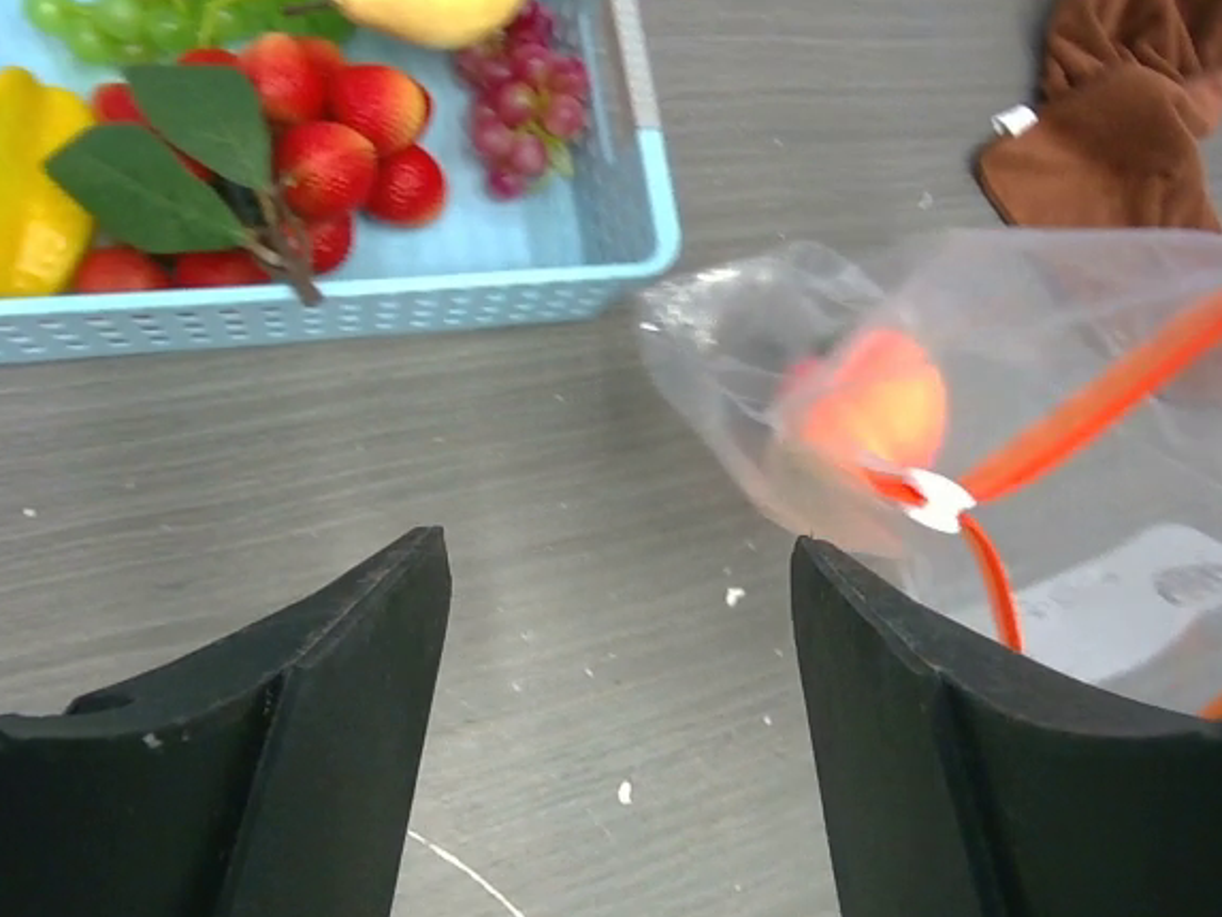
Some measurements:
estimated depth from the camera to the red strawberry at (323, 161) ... 0.310 m
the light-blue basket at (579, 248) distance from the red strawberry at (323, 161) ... 0.143 m
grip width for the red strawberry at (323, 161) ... 0.037 m
